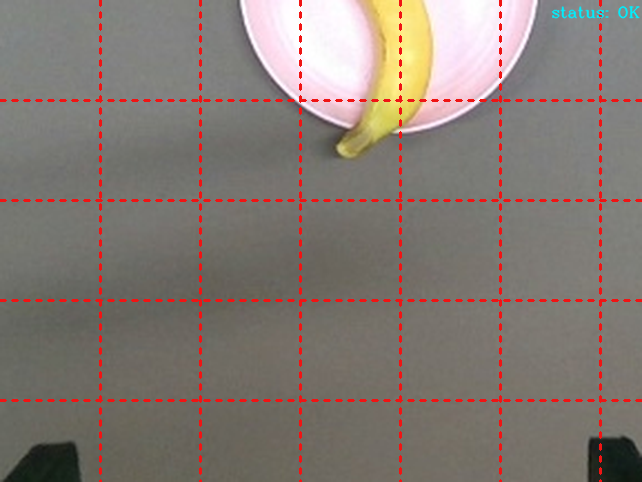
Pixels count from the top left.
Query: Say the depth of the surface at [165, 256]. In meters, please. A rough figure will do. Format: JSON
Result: {"estimate_m": 0.64}
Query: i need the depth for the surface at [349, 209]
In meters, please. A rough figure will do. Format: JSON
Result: {"estimate_m": 0.62}
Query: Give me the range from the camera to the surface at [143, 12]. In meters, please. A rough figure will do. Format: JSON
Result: {"estimate_m": 0.59}
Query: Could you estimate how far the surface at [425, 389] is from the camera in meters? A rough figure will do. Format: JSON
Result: {"estimate_m": 0.65}
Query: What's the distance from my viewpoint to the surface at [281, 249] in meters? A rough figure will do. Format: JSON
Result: {"estimate_m": 0.63}
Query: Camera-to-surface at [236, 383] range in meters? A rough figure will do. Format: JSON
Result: {"estimate_m": 0.66}
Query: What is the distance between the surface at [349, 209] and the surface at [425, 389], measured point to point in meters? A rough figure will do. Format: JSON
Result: {"estimate_m": 0.15}
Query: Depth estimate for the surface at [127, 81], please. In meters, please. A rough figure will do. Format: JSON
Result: {"estimate_m": 0.61}
